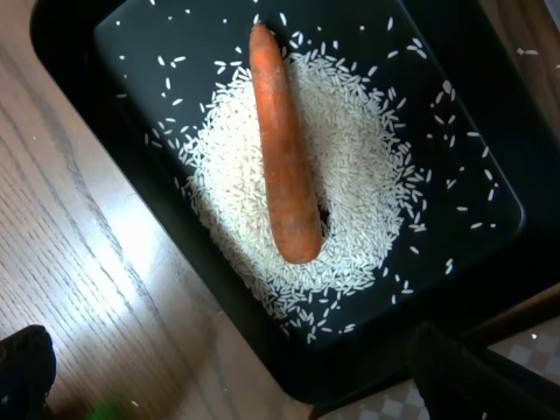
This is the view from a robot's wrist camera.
Q: The carrot to the right of fingertips? (yes/no)
A: yes
Q: The black tray at x=537, y=249 needs to end up where the carrot at x=291, y=196 is; how far left/right, up/down and forward/back should it go by the camera's axes? (Unit: centimetres)
A: left: 14.4 centimetres, up: 3.0 centimetres and back: 1.0 centimetres
